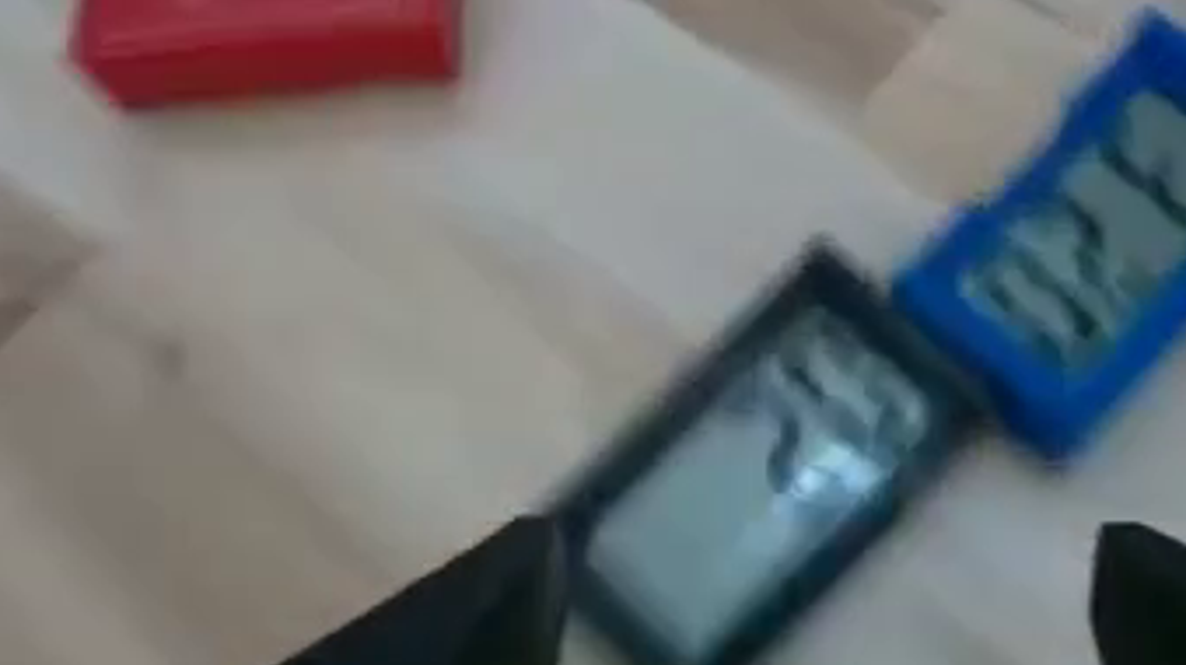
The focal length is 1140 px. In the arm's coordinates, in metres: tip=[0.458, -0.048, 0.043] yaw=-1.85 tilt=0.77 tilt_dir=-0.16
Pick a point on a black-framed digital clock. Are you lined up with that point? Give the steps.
Black-framed digital clock: at (750, 484)
Spot straight below the gripper: (847, 658)
Gap right in the picture ≈ -0.013 m
Gap up in the picture ≈ 0.022 m
Picture right, in the arm's axes = (cos(yaw), sin(yaw)) = (cos(-1.85), sin(-1.85)) = (-0.276, -0.961)
Picture up, in the arm's axes = (-sin(yaw), cos(yaw)) = (0.961, -0.276)
Move = gap right × picture right + gap up × picture up = -0.013 × (-0.276, -0.961) + 0.022 × (0.961, -0.276) = (0.025, 0.006) m
New position = tip + move = (0.458, -0.048) + (0.025, 0.006) = (0.483, -0.042) m
Distance to move = √(0.025² + 0.006²) = 0.026 m
Lined up (within 0.02 m)? 0.026 ≥ 0.02, so no
